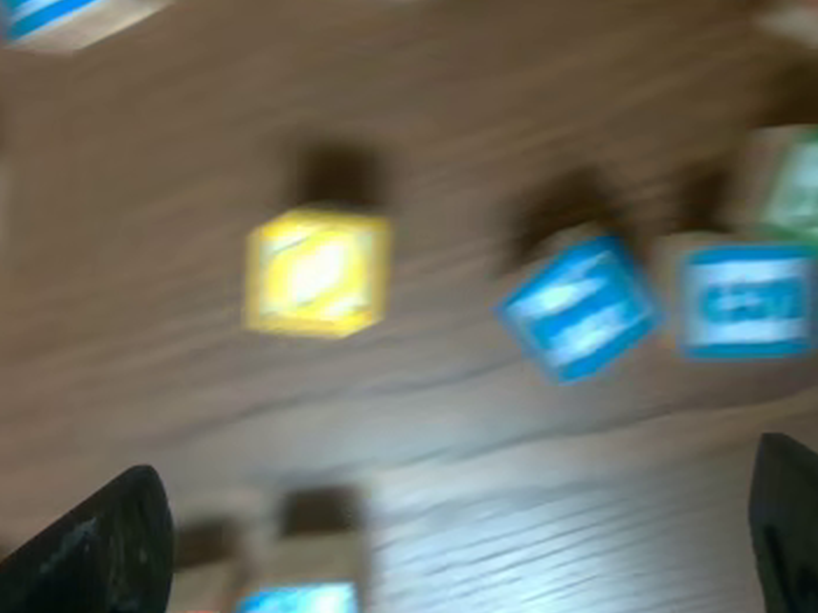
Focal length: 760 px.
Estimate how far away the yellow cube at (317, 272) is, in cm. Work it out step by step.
Physical span ~ 3.4 cm
Endpoints: (313, 336), (321, 212)
Span in the image = sqrt((321 - 313)**2 + (336 - 212)**2) = 124 px
Distance = focal length * physical span / span in the image = 760 * 3.4 / 124 = 20.8 cm
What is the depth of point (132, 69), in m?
0.235
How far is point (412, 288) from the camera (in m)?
0.239
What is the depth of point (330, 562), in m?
0.236
